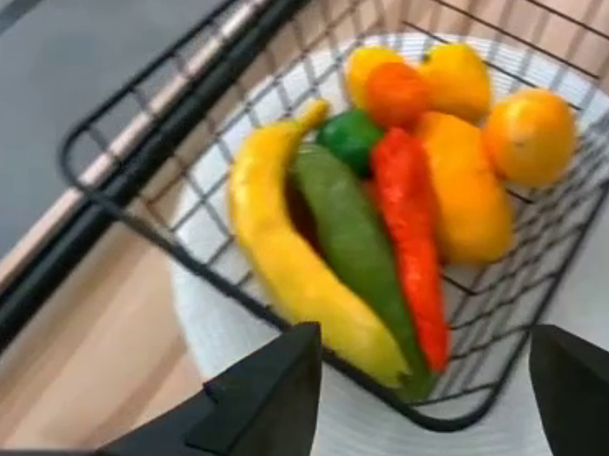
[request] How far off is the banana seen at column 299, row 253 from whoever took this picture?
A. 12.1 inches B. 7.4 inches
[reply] A
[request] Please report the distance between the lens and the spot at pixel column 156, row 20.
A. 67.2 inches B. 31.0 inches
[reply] A
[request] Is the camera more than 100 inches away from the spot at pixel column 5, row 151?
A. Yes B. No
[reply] B
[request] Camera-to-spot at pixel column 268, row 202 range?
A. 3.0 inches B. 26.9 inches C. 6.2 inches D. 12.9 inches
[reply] D
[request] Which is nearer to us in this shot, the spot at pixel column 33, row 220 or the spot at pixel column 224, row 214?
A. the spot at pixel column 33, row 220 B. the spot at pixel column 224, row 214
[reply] B
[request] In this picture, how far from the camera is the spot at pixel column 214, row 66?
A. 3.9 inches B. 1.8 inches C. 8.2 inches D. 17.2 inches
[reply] D
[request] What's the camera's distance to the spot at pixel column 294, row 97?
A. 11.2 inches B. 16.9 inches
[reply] B
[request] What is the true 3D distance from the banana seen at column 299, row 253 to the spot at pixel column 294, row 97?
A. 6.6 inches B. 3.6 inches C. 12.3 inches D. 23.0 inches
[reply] A
